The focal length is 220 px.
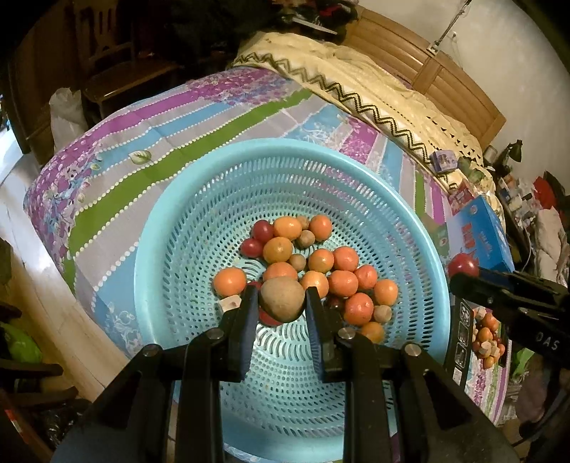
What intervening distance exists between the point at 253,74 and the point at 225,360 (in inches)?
31.56

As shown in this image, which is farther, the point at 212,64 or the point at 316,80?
the point at 212,64

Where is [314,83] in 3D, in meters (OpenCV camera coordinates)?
(0.106, -0.554, 0.642)

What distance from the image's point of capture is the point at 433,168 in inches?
24.93

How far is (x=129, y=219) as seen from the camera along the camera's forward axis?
9.41 inches

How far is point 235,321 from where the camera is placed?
8.6 centimetres

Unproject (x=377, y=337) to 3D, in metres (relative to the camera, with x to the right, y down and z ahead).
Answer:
(0.120, 0.129, 0.246)

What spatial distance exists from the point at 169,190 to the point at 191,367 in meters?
0.155

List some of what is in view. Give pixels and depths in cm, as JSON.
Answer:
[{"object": "brownish fruit", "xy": [281, 298], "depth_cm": 10.7}, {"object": "blue basket", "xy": [409, 228], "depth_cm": 27.8}, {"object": "striped bedsheet", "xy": [149, 171], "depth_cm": 28.6}]

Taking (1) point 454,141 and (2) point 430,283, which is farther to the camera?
(1) point 454,141

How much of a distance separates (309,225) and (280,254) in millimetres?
74

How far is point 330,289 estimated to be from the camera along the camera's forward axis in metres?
0.276

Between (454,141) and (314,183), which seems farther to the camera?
(454,141)

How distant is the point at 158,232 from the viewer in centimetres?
15.1

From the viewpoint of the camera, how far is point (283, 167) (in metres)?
0.274

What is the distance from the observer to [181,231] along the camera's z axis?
7.26 inches

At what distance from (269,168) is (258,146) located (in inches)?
1.42

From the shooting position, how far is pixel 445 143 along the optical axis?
0.758 metres
